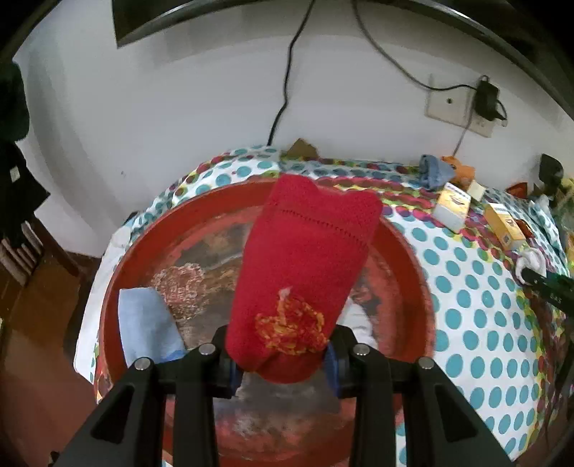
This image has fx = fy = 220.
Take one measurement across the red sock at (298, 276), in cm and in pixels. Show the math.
Actual size: about 4.6 cm
Endpoints: (243, 252), (347, 298)
Apparent size = sqrt((347 - 243)^2 + (298 - 252)^2) = 114 px
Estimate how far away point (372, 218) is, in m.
0.083
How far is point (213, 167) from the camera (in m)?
0.346
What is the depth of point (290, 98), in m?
0.322
